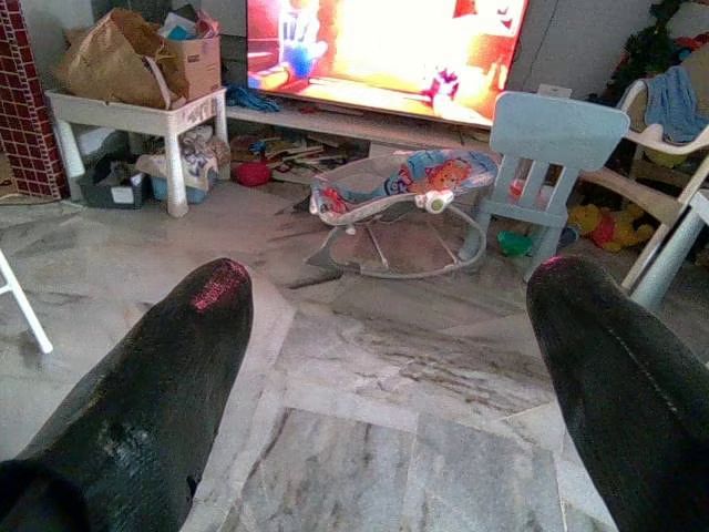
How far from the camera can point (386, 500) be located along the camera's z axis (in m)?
0.846

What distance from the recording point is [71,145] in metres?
1.596

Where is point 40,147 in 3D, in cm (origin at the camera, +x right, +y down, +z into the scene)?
(-108.0, -39.2, 155.1)

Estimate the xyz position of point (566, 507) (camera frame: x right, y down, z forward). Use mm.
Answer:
(414, 477, 871)

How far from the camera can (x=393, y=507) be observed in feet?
2.748

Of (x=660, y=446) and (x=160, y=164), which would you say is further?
(x=160, y=164)

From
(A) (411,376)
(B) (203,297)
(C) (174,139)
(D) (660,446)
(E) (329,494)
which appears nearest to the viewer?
(D) (660,446)

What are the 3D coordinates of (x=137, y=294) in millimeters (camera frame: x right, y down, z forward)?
(-606, 92, 1265)

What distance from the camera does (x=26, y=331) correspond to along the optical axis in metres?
1.104

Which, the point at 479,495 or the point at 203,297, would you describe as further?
the point at 479,495

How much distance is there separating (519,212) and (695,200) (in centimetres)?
44.6

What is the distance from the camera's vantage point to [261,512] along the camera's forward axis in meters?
0.808

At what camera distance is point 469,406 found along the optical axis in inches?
41.15

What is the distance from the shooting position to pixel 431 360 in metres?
1.157

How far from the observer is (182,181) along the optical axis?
1626 millimetres

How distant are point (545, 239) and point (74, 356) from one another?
4.434 ft

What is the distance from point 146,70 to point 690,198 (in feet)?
5.561

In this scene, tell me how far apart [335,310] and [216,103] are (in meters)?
1.035

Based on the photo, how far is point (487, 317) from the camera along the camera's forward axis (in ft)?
4.354

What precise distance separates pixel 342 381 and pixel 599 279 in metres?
1.024

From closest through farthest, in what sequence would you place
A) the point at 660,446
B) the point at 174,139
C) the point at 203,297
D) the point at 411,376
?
the point at 660,446
the point at 203,297
the point at 411,376
the point at 174,139

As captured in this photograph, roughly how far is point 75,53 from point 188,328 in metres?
1.707

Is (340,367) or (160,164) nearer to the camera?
(340,367)
